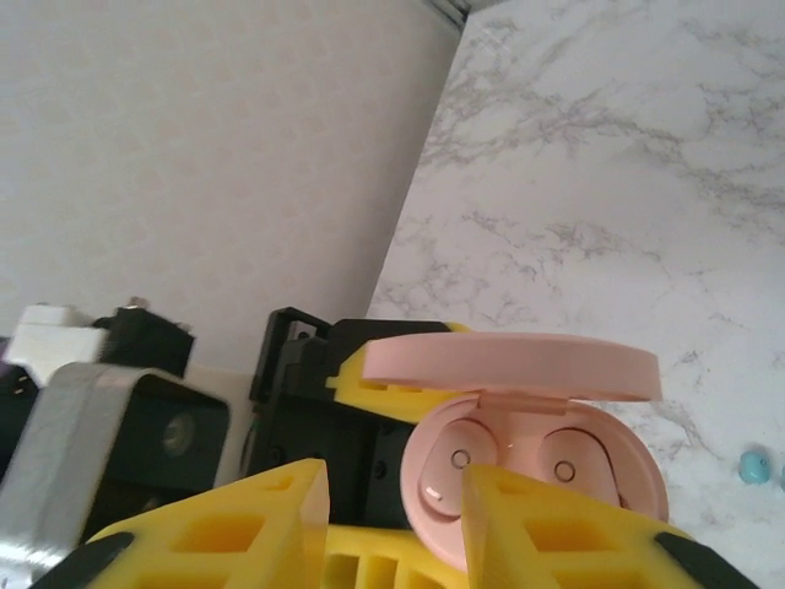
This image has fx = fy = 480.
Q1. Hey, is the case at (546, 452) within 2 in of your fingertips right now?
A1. Yes.

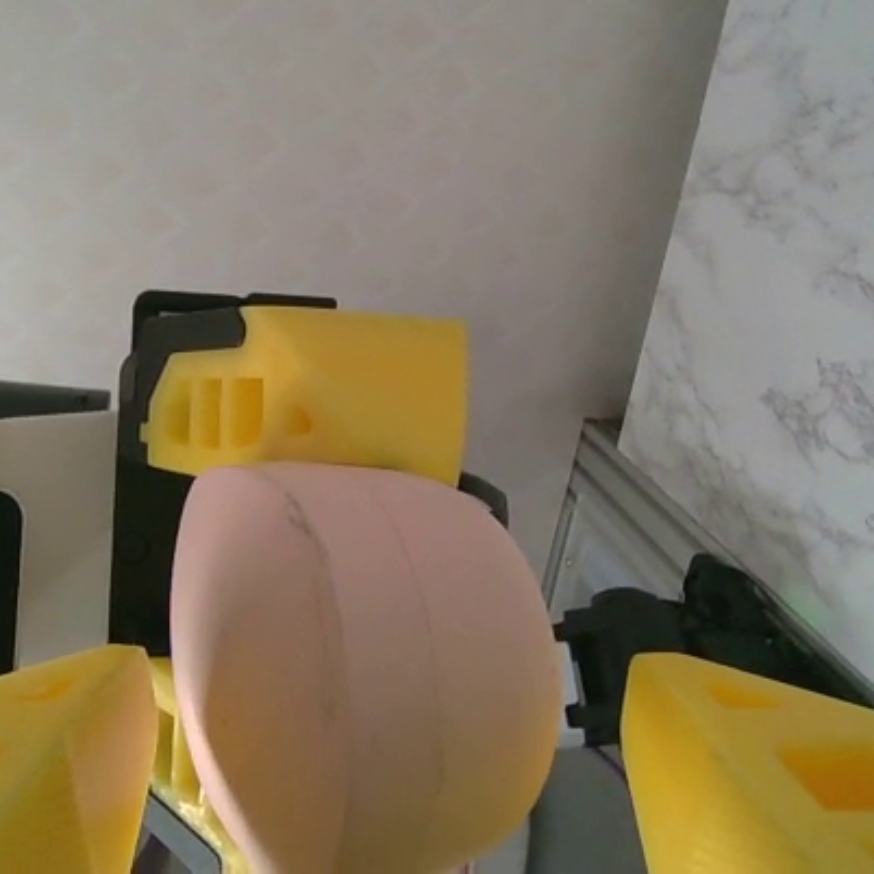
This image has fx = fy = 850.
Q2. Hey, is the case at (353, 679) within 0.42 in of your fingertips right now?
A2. No.

